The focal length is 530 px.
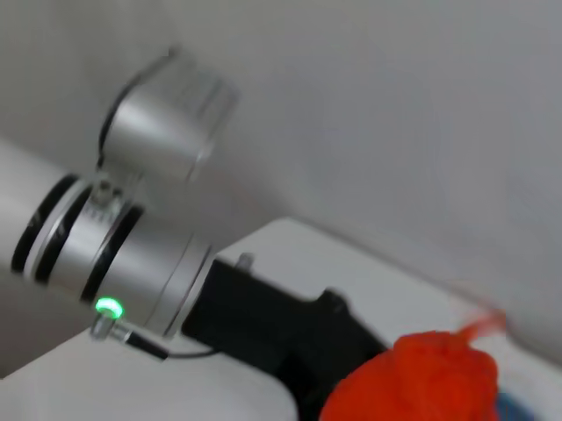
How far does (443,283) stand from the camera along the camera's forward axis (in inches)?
22.88

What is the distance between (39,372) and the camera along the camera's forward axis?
64.6 cm

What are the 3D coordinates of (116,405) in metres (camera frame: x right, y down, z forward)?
(-0.180, 0.205, 0.568)

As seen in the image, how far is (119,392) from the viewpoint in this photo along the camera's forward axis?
58.1cm

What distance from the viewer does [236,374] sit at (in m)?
0.554

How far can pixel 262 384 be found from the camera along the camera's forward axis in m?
0.533

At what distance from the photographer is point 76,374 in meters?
0.625

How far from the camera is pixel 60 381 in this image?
62.4 centimetres

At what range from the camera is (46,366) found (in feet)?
2.137

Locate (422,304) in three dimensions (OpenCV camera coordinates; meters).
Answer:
(0.143, 0.098, 0.562)

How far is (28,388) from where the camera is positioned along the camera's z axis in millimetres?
628
